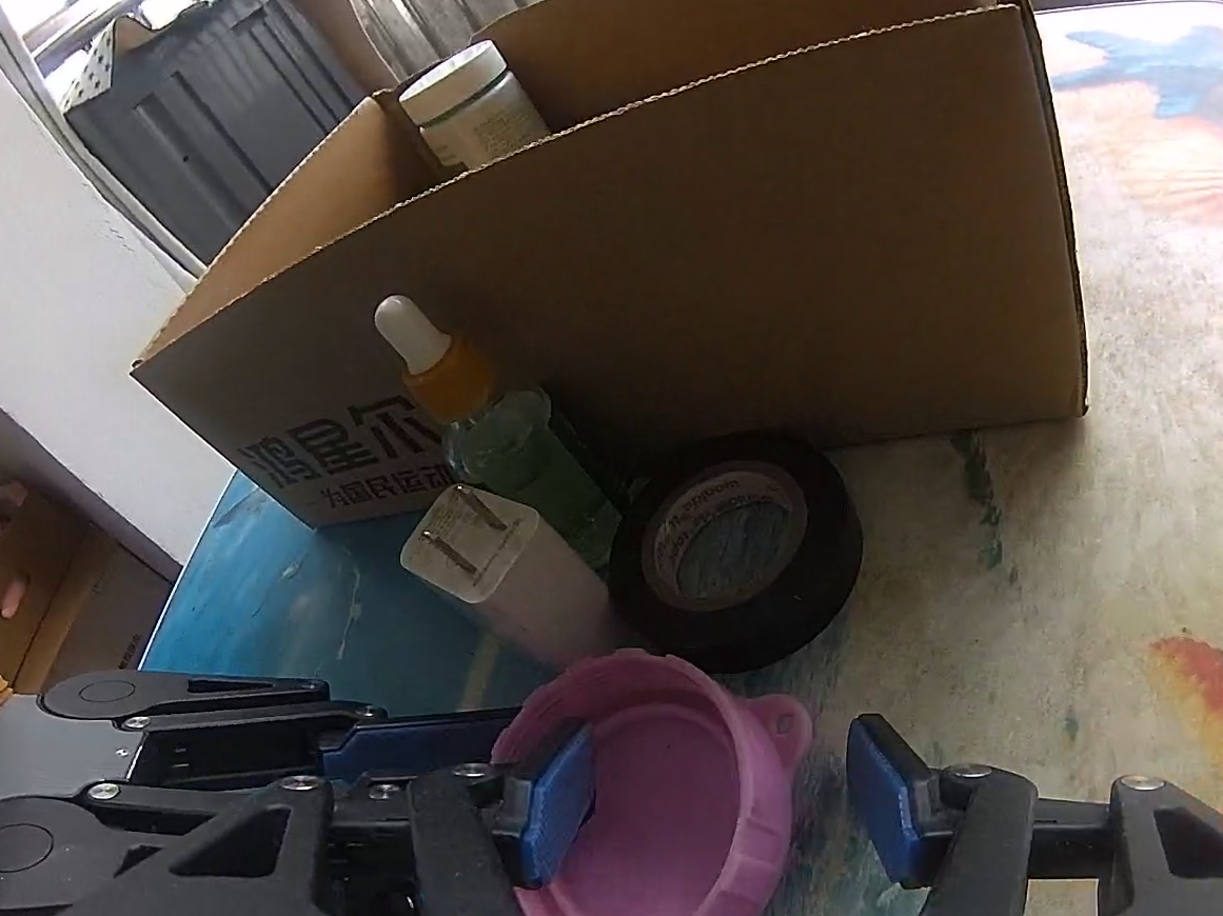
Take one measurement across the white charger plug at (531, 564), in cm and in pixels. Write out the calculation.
Actual size ~ 3.0 cm
Edge pixels: (486, 626), (556, 532)
Apparent size = sqrt((556 - 486)**2 + (626 - 532)**2) = 117 px
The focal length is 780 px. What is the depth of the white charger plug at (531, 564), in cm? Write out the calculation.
Depth = focal length * actual size / apparent size = 780 * 3.0 / 117 = 20.0 cm
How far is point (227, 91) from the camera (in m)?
0.848
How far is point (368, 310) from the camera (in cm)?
19.7
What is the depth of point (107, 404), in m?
0.734
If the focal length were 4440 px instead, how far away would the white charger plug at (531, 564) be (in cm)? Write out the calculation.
Depth = focal length * actual size / apparent size = 4440 * 3.0 / 117 = 113.8 cm
